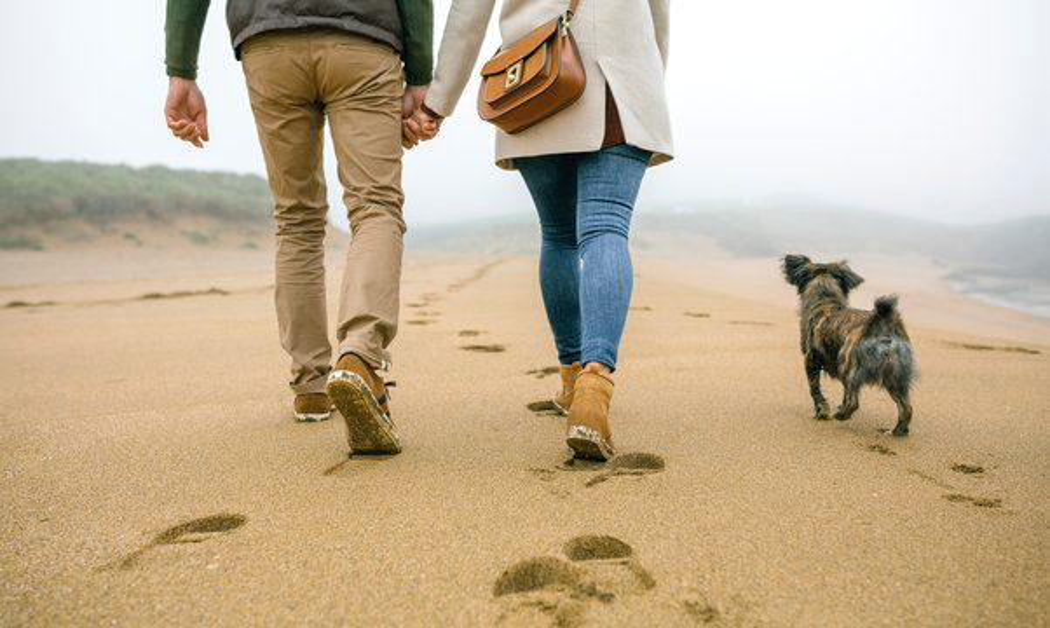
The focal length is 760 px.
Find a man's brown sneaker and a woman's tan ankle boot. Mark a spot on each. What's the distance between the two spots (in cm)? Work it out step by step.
Man's brown sneaker: at (363, 407), depth: about 165.2 cm
Woman's tan ankle boot: at (590, 416), depth: about 163.9 cm
Gap in the image plane: about 49.5 cm
Depth gap = 165.2 - 163.9 = 1.3 cm
Distance = sqrt(gap in the image plane^2 + depth gap^2) = sqrt(49.5^2 + 1.3^2) = 49.5 cm
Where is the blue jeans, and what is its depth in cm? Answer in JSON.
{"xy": [586, 245], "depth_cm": 181.3}
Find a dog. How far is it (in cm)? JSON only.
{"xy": [850, 339], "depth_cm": 206.3}
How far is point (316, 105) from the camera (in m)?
1.89
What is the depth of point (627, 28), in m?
1.80
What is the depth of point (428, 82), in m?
1.96
